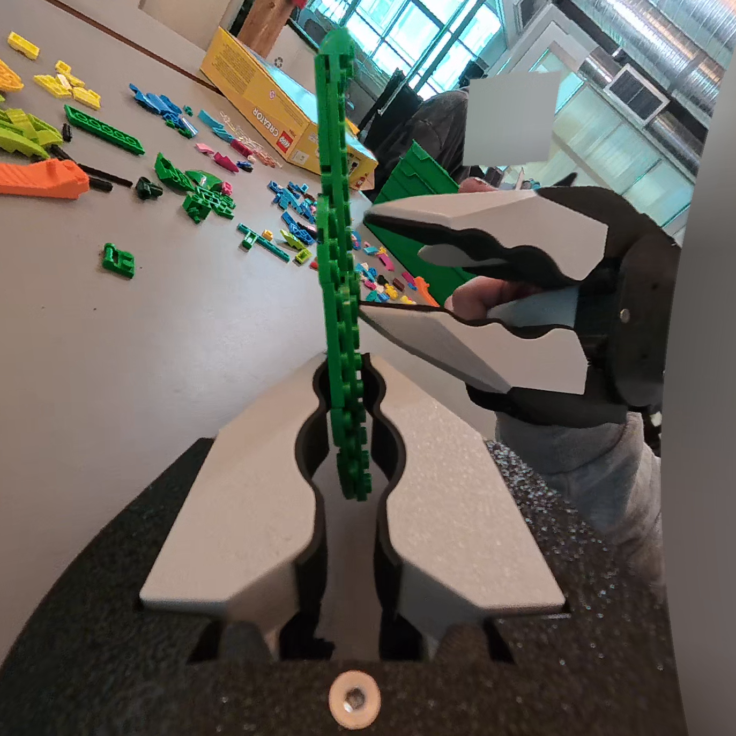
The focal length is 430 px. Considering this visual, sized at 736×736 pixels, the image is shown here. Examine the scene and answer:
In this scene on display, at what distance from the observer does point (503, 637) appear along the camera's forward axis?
5.8 cm

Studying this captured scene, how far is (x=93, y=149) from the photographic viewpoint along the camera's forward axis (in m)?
0.28

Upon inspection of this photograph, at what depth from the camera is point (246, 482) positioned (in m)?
0.08

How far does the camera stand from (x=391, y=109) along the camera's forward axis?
192.7 centimetres

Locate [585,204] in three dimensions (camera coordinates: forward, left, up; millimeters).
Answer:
(175, -83, 62)

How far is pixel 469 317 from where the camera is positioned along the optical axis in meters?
0.23

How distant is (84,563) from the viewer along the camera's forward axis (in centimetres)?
6.5

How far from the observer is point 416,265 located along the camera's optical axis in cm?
66.1

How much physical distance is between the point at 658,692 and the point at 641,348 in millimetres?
166

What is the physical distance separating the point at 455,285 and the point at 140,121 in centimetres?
42.5

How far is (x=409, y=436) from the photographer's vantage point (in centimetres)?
9.6

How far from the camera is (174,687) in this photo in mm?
47

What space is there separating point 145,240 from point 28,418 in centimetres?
14.7

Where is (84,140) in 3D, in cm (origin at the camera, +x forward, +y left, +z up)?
(28.2, 18.2, 14.5)

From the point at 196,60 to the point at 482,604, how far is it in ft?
2.65

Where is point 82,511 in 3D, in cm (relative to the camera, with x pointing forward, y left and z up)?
(12.5, 8.7, -4.4)

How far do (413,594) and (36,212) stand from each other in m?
0.24
